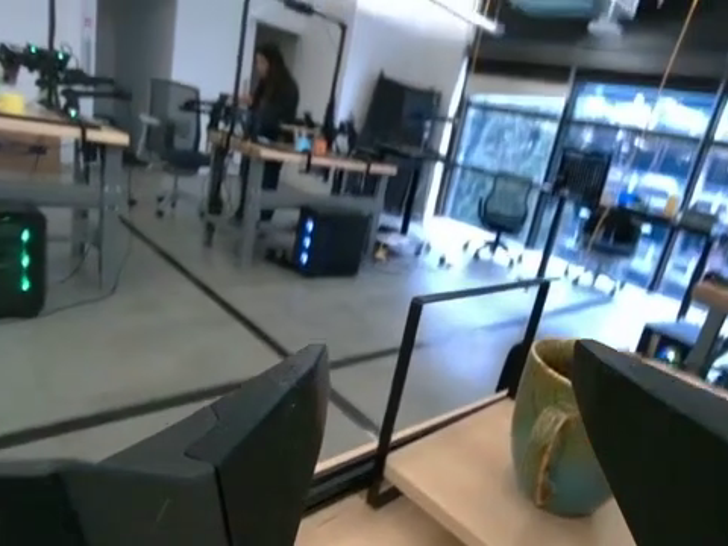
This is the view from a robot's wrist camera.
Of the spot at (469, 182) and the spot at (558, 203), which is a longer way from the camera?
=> the spot at (469, 182)
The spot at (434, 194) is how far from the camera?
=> 5.32 m
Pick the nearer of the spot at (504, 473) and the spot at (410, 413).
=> the spot at (504, 473)
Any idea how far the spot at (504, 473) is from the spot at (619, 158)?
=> 4.43 m
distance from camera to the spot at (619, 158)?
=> 4.11 m
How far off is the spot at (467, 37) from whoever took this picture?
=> 4.86 m
